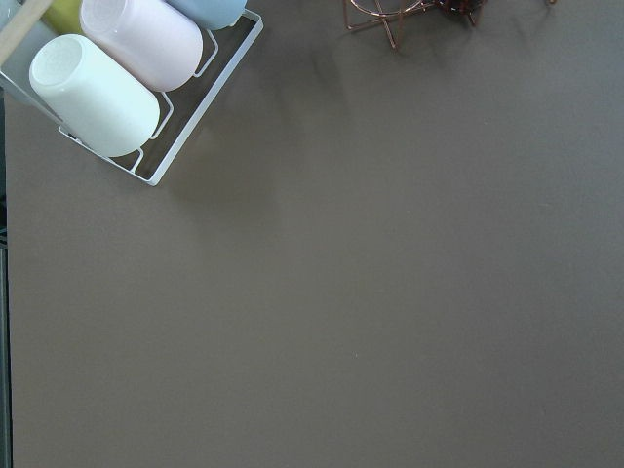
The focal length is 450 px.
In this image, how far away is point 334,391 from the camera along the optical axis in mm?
408

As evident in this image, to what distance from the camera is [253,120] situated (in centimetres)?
48.6

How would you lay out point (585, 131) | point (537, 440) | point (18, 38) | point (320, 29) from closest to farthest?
point (18, 38) < point (537, 440) < point (585, 131) < point (320, 29)

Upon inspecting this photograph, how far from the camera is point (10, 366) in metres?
0.45

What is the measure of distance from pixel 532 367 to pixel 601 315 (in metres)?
0.08

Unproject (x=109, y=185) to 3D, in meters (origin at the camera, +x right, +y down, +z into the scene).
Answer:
(-0.217, -0.055, 0.485)

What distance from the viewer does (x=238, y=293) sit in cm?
44.0

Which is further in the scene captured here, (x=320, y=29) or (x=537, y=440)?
(x=320, y=29)

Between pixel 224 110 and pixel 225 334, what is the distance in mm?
239

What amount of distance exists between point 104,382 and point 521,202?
43.3 cm

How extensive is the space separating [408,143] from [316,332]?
0.21 m

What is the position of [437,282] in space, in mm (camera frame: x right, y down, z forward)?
(116, 42, 423)

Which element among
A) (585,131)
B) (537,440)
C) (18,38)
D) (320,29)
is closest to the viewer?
(18,38)

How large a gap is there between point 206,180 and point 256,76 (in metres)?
0.13

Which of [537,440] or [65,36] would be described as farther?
[537,440]

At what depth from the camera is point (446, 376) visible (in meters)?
0.40

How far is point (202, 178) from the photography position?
47.5 cm

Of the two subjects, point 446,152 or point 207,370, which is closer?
point 207,370

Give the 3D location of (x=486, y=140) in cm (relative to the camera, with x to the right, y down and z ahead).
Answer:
(17.3, -9.6, 45.3)

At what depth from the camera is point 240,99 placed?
495mm

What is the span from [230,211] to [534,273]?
0.975 ft

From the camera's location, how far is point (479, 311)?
1.352 feet

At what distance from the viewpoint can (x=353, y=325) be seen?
1.380 feet
